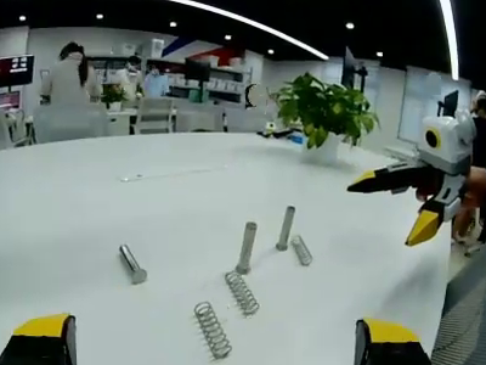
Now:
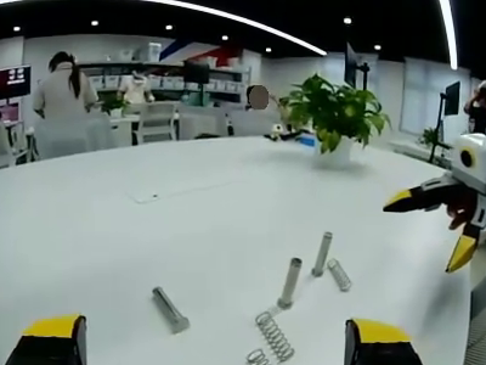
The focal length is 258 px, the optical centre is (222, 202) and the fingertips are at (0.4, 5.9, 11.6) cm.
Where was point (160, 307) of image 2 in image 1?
[124, 262]
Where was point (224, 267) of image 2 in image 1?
[191, 235]
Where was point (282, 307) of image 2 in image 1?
[240, 272]
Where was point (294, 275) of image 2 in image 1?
[250, 240]
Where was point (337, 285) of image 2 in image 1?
[298, 259]
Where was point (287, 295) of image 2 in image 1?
[244, 261]
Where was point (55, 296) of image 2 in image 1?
[34, 254]
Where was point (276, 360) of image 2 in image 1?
[239, 314]
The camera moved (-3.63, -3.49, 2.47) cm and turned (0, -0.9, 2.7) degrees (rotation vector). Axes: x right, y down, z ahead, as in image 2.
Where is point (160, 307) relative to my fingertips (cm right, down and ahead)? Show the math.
In image 1: (124, 262)
Lens distortion: too large to triangulate
Depth by eye ≈ 24.5 cm
Right of the camera ≈ -6.3 cm
Down from the camera ≈ 10.7 cm
From the fingertips = (right, down, depth) − fingertips = (-6.3, 10.7, 24.5) − (0.4, 5.9, 11.6) = (-6.7, 4.8, 12.9) cm
Would the fingertips close on that exact spot? no
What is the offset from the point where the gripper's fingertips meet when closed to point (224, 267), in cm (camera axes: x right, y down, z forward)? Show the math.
In image 1: (191, 235)
Lens distortion: small
With the camera's turn undone = (191, 235) rotated by (0, 0.9, -2.7) degrees = (197, 236)
Disparity in y = 236 − 267 = -31 px
Pixels from centre = 236 − 202 = 34 px
Depth = (focal length × move down − pixels from centre × move ahead) ÷ disparity = (258 × (-3.49) − 34 × 2.47) ÷ (-31) = (-900.42 − 83.98) ÷ (-31) = -984.4 ÷ (-31) = 31.8 cm
Right of the camera = (x − centre x) × depth ÷ focal length = (224 − 222) × 31.8 ÷ 258 = 0.2 cm
Down from the camera = (y − centre y) × depth ÷ focal length = (267 − 202) × 31.8 ÷ 258 = 8.0 cm
From the fingertips = (right, down, depth) − fingertips = (0.2, 8.0, 31.8) − (0.4, 5.9, 11.6) = (-0.2, 2.1, 20.2) cm
Would the fingertips close on that exact spot? no
